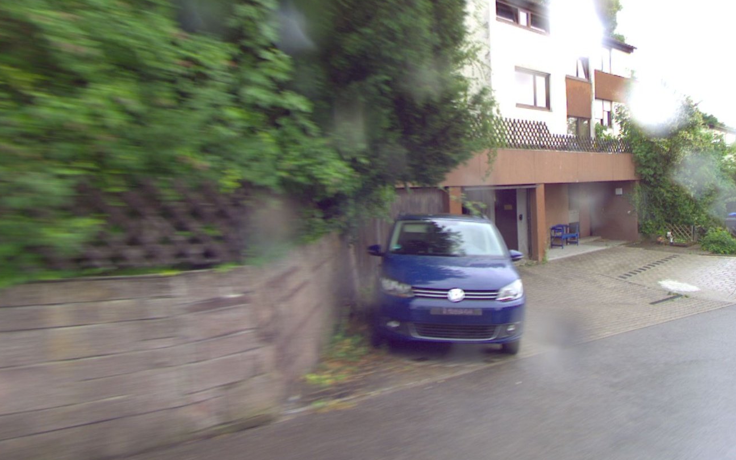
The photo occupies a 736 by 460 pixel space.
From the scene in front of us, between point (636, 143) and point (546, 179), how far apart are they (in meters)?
7.25

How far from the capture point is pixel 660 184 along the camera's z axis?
20.4m

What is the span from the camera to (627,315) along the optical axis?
9453mm

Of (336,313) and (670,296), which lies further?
(670,296)

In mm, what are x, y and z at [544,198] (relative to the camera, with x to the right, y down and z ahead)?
(6151, -1057, 19129)

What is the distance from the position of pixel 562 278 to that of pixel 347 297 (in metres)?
7.33

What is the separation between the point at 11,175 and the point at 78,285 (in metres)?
0.67

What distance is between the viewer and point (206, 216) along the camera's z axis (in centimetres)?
401

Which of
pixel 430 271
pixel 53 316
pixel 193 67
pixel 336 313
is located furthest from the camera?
pixel 336 313

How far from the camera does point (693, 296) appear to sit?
1247 centimetres

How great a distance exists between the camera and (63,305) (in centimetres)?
340

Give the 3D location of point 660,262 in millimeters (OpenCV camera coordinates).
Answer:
(8549, 915, 15759)

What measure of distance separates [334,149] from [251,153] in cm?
81

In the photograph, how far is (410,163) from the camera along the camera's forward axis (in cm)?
710

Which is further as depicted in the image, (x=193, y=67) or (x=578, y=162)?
(x=578, y=162)

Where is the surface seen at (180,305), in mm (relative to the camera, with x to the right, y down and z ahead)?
(-1196, 465, 3759)

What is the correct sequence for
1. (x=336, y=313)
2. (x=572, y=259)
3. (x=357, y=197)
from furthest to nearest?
(x=572, y=259), (x=357, y=197), (x=336, y=313)

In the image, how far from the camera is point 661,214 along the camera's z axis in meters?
19.9

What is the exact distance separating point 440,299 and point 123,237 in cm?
316

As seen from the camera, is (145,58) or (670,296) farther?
(670,296)

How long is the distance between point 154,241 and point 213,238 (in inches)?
15.6

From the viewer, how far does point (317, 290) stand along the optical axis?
6.26 metres

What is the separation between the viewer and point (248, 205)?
13.7 ft
